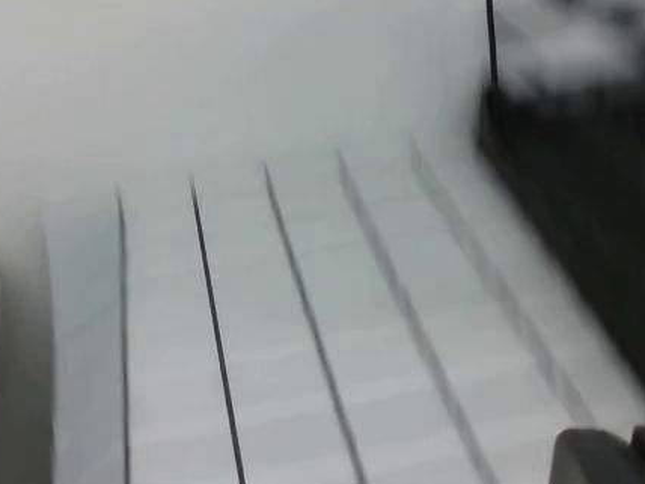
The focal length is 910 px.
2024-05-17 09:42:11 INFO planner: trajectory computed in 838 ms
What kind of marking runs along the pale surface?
Several long, thin, dark grey lines run along it, roughly side by side.

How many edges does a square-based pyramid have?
Eight edges

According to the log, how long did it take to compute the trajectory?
Computing the trajectory took 838 ms.

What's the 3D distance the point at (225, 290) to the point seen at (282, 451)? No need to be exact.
13 cm

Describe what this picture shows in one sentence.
A blurry close view of a whitish surface crossed by long dark lines, with a dark area on the right and a dark rounded tip at the lower right corner.

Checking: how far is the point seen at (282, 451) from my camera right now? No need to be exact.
40 cm

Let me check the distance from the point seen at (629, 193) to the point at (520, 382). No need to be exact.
15 cm

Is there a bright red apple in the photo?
No, there isn't.

